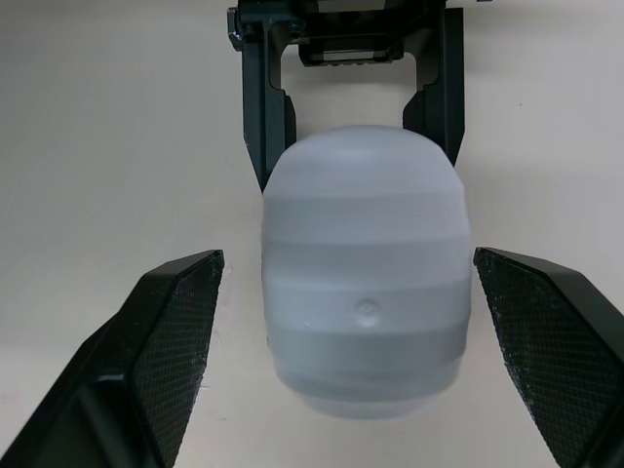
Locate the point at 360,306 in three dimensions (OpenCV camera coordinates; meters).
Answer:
(0.010, 0.016, 0.085)

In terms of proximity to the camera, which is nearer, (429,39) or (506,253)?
(506,253)

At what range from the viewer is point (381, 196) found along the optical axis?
0.287ft

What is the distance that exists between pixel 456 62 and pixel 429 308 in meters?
0.083

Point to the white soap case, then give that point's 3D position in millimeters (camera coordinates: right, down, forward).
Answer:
[363, 283], at (11, 11, 85)

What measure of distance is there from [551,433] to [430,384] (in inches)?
0.98

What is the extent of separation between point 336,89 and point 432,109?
0.167 feet

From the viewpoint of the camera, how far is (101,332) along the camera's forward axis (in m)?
0.062

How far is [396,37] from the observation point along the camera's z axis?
13.5 cm

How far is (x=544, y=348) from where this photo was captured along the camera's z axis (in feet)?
0.233

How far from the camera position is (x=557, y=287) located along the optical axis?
0.069 metres

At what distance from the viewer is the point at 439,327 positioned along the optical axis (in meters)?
0.087

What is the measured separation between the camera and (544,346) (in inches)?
2.80

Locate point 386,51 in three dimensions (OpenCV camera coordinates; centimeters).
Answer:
(2.7, -6.8, 14.1)

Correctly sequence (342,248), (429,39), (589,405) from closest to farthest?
(589,405)
(342,248)
(429,39)

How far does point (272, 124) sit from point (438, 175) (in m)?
0.056

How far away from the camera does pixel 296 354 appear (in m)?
0.089

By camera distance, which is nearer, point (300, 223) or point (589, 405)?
point (589, 405)
